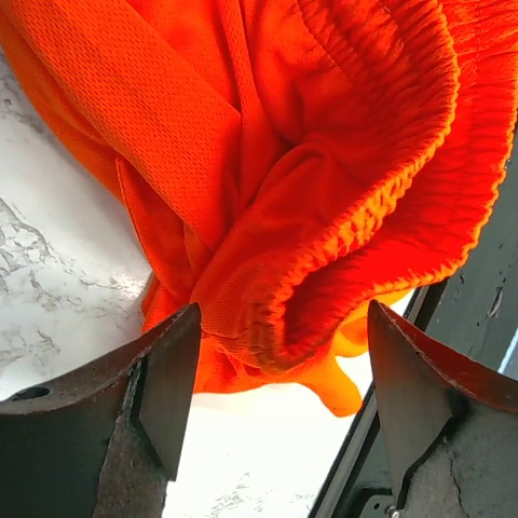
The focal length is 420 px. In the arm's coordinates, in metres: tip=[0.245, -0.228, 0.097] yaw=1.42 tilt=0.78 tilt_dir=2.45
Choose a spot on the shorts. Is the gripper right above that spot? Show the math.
Shorts: pixel (292, 183)
Where the gripper would land: (280, 311)
Offset right in the picture ≈ 0.026 m
Offset up in the picture ≈ 0.041 m
Picture right, in the arm's axes = (cos(yaw), sin(yaw)) = (cos(1.42), sin(1.42)) = (0.150, 0.989)
Picture up, in the arm's axes = (-sin(yaw), cos(yaw)) = (-0.989, 0.150)
Move = offset right × picture right + offset up × picture up = 0.026 × (0.150, 0.989) + 0.041 × (-0.989, 0.150) = (-0.037, 0.032) m
Goal = tip + move = (0.245, -0.228) + (-0.037, 0.032) = (0.208, -0.196) m
Length of the move = √((-0.037)² + 0.032²) = 0.049 m
Lined up (within 0.02 m)? 0.049 ≥ 0.02, so no
